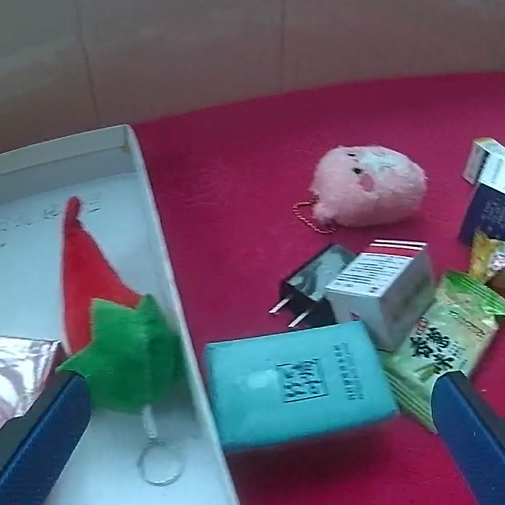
Sweeping your eyes left to right across the picture, which one do you see second, the pink plush or the shiny pink pack?
[A] the shiny pink pack
[B] the pink plush
B

When pixel columns are numbered from the left, which object has the smaller column index, the black plug or the shiny pink pack?
[A] the black plug
[B] the shiny pink pack
B

